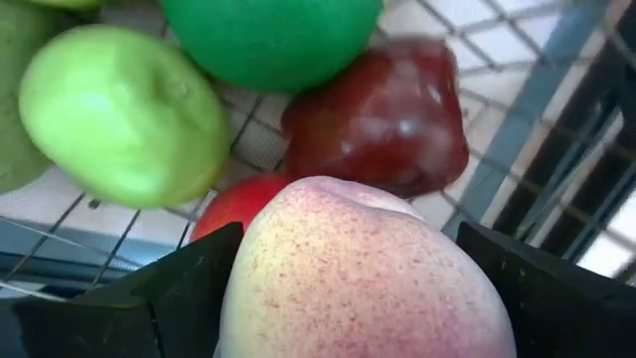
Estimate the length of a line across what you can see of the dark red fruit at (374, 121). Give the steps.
Real span ≈ 7.9 cm
Edge pixels: (284, 135), (460, 109)
Apparent span = √((460 - 284)² + (135 - 109)²) = 178 px
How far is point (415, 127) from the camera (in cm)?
12.9
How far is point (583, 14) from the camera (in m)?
0.194
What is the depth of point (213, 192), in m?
0.202
